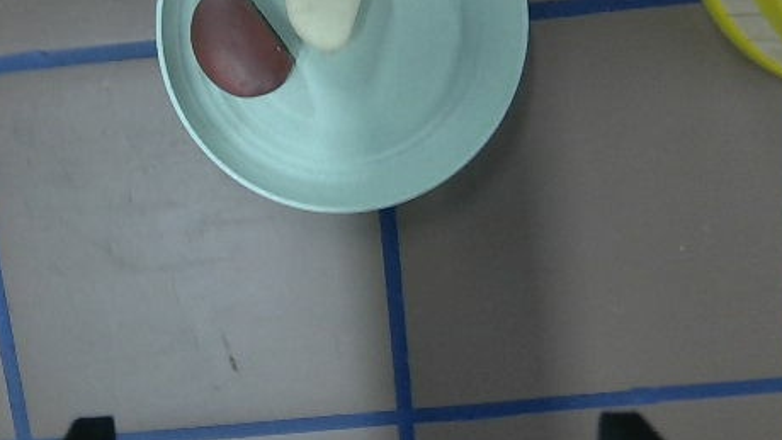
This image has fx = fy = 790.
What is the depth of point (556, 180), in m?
0.457
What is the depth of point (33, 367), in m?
0.489
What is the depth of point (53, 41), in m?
0.452
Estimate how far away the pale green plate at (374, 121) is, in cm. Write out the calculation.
Actual size ≈ 19.7 cm
Opposite edges: (157, 24), (526, 24)
Size in the image = 526 - 157 = 369 px
Depth = focal length · actual size / size in the image = 790 · 19.7 / 369 = 42.2 cm
